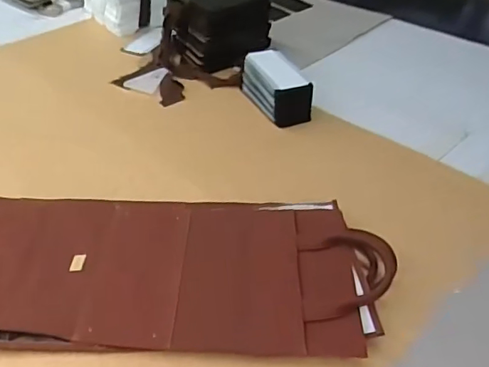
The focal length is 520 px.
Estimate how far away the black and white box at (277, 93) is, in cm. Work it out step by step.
Opposite edges: (246, 55), (310, 120)
Physical span ≈ 17.4 cm
Apparent span = √((310 - 246)² + (120 - 55)²) = 91 px
Depth = focal length · physical span / apparent span = 520 · 17.4 / 91 = 99.4 cm
